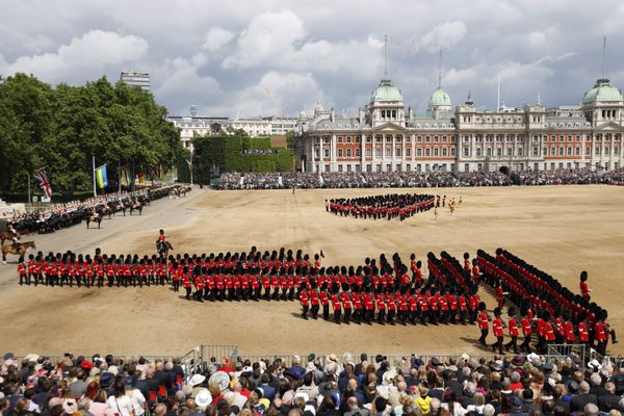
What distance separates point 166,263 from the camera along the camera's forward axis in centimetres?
2222

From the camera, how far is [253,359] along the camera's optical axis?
43.6 ft

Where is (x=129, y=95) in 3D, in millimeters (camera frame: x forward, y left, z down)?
(65375, 23447, -14496)

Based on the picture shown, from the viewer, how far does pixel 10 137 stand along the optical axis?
144 feet

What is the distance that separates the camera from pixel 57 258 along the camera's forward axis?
72.1 ft

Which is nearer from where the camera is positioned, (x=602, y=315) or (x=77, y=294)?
(x=602, y=315)

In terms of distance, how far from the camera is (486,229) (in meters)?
35.6

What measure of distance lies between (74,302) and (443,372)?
15.3m

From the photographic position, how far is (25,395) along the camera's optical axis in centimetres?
797

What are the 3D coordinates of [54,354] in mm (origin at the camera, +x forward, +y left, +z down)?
(14203, 7184, 4078)

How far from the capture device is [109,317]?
57.3ft

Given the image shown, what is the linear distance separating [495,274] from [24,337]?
56.1 feet

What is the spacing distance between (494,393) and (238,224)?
33000mm

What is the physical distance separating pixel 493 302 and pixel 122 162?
49336mm

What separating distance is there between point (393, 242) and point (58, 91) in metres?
49.4

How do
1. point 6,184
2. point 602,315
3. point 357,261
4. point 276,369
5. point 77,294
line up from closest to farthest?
point 276,369 → point 602,315 → point 77,294 → point 357,261 → point 6,184

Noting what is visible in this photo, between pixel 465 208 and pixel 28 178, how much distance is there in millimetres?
42486

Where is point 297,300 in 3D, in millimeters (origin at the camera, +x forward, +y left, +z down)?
(19625, 541, 3549)

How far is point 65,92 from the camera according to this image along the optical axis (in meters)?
61.4

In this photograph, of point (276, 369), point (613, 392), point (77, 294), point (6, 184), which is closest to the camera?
point (613, 392)

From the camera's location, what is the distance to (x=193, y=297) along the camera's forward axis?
1983cm

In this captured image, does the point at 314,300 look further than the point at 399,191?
No
